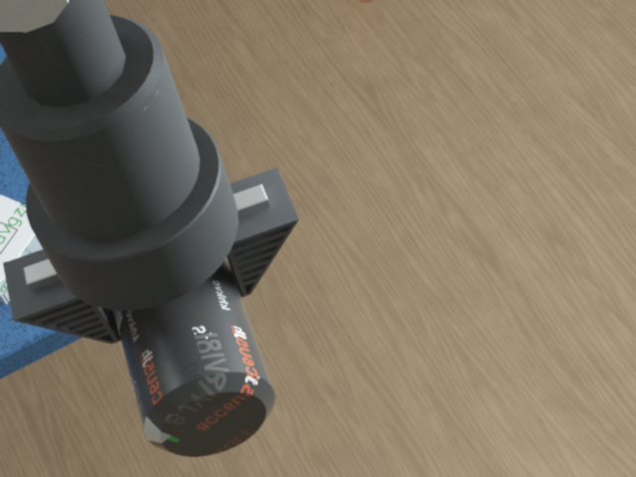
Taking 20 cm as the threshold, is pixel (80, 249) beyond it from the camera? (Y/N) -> Y
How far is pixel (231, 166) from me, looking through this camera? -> 184.2 cm
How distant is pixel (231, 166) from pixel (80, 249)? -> 139.1 cm
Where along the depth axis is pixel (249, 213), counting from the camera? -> 51.0 cm
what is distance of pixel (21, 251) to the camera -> 85.9 cm
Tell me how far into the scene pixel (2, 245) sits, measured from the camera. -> 86.3 cm
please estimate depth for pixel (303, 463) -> 157.9 cm
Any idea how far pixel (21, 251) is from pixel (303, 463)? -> 80.7 cm
